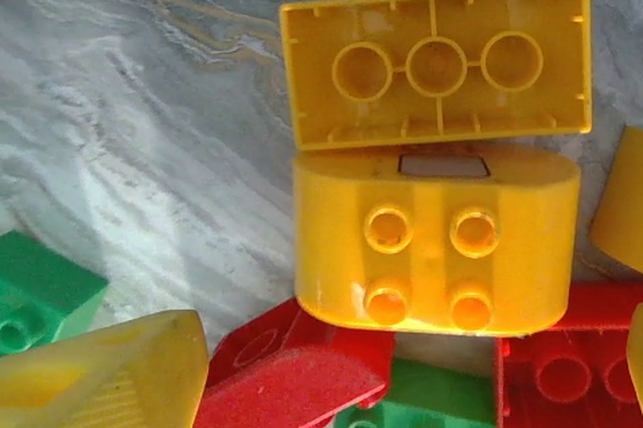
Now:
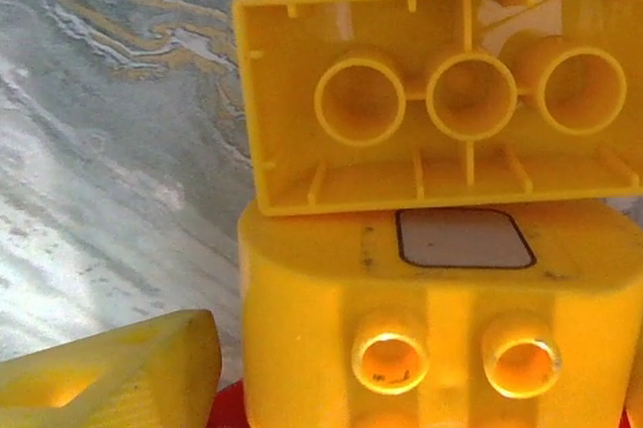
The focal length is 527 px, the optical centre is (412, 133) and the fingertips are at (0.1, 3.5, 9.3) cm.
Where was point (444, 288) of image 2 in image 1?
[425, 185]
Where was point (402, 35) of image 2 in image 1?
[391, 29]
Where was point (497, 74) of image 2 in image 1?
[453, 51]
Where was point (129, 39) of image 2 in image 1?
[210, 42]
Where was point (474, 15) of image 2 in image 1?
[437, 12]
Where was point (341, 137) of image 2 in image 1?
[349, 96]
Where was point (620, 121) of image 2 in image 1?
[542, 83]
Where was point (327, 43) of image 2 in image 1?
[340, 34]
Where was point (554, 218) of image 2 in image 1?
[511, 157]
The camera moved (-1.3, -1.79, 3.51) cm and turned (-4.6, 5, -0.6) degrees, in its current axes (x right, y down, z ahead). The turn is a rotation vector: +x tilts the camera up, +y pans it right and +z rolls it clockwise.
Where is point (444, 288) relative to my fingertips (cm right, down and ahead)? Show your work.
Same point in image 1: (425, 185)
Lens distortion: small
Corrected for the turn = (425, 185) rotated by (4.6, -5, 0.6) degrees = (379, 142)
Parallax in y = 142 - 288 = -146 px
Pixels from centre = 142 - 133 = 9 px
Depth = (focal length * move down - pixels from centre * move ahead) / parallax = (527 * (-1.79) - 9 * 3.51) / (-146) = (-943.33 - 31.59) / (-146) = -974.92 / (-146) = 6.7 cm
Right of the camera = (x - centre x) * depth / focal length = (444 - 412) * 6.7 / 527 = 0.4 cm
Down from the camera = (y - centre y) * depth / focal length = (288 - 133) * 6.7 / 527 = 2.0 cm
Offset = (right, down, depth) - fingertips = (0.4, 2.0, 6.7) - (0.1, 3.5, 9.3) = (0.3, -1.5, -2.6) cm
Between the fingers? no
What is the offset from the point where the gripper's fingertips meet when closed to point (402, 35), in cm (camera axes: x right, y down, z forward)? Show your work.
Same point in image 1: (391, 29)
Lens distortion: small
Corrected for the turn = (391, 29) rotated by (4.6, -5, 0.6) degrees = (345, -17)
Parallax in x = 345 - 402 = -57 px
Pixels from centre = 345 - 412 = -67 px
Depth = (focal length * move right - pixels from centre * move ahead) / parallax = (527 * (-1.3) - (-67) * 3.51) / (-57) = (-685.1 - (-235.17)) / (-57) = -449.93 / (-57) = 7.9 cm
Right of the camera = (x - centre x) * depth / focal length = (402 - 412) * 7.9 / 527 = -0.1 cm
Down from the camera = (y - centre y) * depth / focal length = (35 - 133) * 7.9 / 527 = -1.5 cm
Offset = (right, down, depth) - fingertips = (-0.1, -1.5, 7.9) - (0.1, 3.5, 9.3) = (-0.2, -5.0, -1.4) cm
Between the fingers? no
